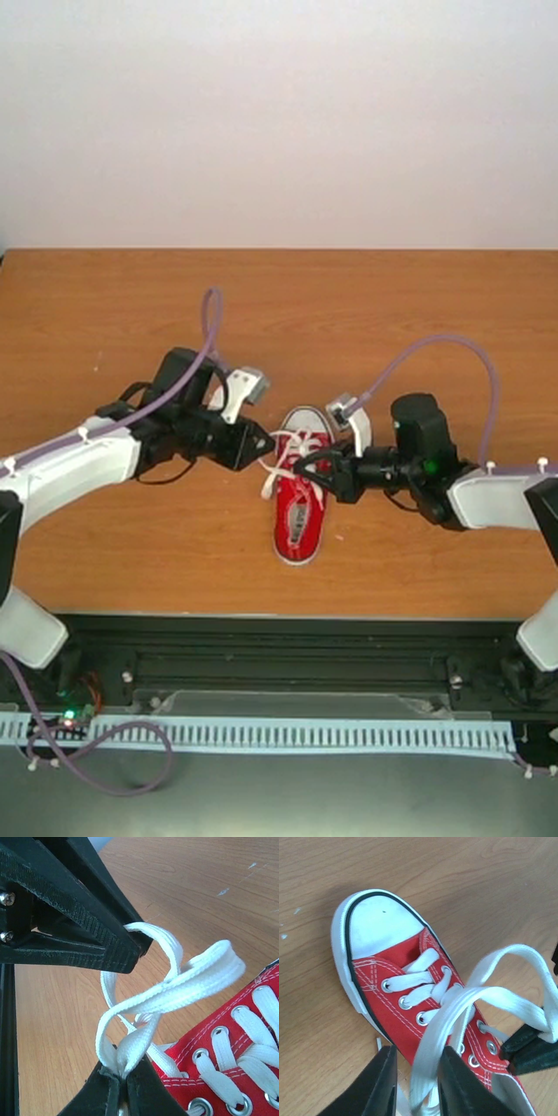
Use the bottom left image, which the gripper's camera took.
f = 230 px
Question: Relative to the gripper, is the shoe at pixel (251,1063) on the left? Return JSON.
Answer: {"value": false}

